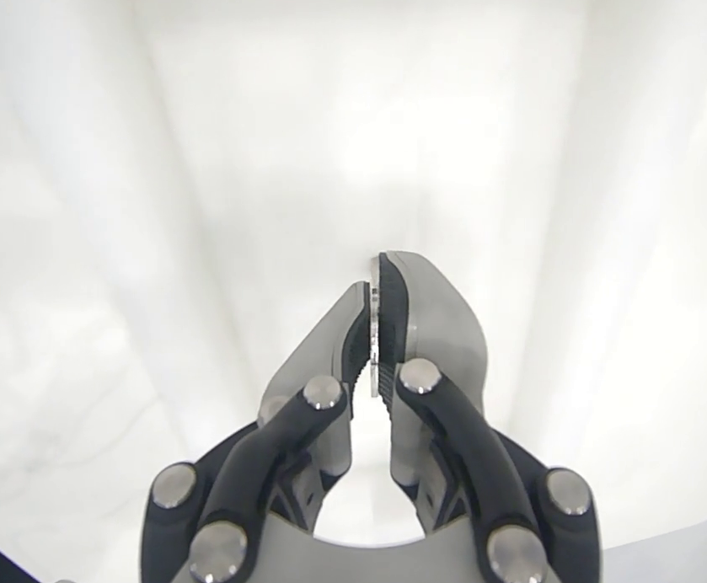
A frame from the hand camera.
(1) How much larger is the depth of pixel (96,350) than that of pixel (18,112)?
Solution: 5.2 centimeters
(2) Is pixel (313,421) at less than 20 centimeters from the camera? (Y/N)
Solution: Y
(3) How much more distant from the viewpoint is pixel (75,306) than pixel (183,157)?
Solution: 2.7 centimeters
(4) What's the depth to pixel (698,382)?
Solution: 22.7 centimeters
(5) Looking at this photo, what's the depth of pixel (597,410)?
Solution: 23.1 centimeters
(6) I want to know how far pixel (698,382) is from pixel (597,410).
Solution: 6.1 centimeters
